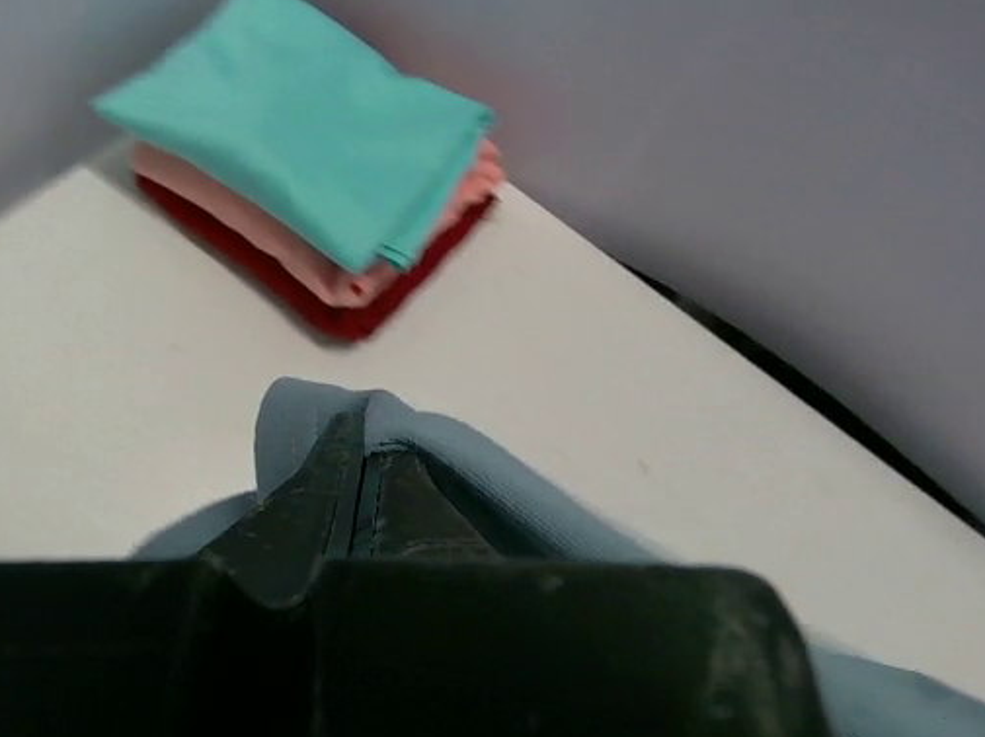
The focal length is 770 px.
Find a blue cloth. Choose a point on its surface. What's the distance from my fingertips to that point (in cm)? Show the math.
Where the fingertips would meet: at (373, 436), depth ≈ 14.9 cm
Blue cloth: at (274, 100), depth ≈ 57.0 cm
Ahead = object depth − fingertip depth = 57.0 − 14.9 = 42.1 cm
Right of the fingertips ≈ -8.9 cm
Down from the fingertips ≈ -20.3 cm
Distance = √(ahead² + right² + down²) = √(42.1² + (-8.9)² + (-20.3)²) = 47.6 cm
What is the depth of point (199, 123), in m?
0.55
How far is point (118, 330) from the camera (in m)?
0.55
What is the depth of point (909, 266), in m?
0.59
